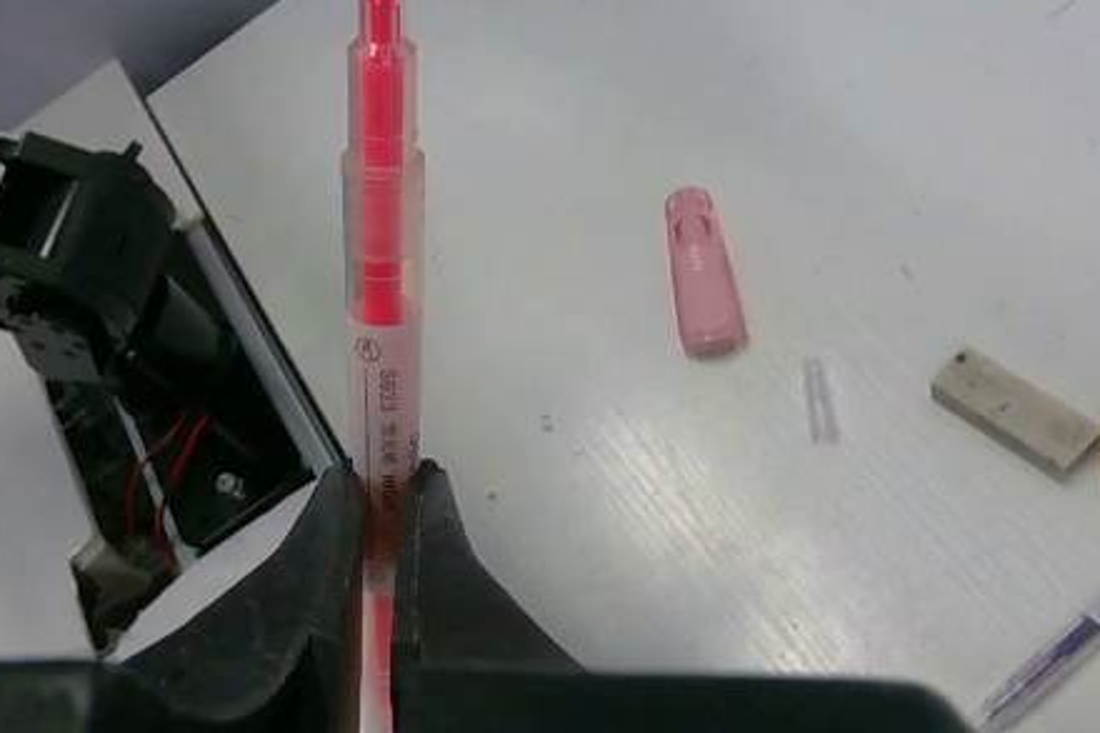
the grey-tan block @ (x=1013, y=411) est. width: 2.4cm.
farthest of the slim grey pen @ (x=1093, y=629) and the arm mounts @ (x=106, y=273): The arm mounts.
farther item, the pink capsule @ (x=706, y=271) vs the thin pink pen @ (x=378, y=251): The pink capsule.
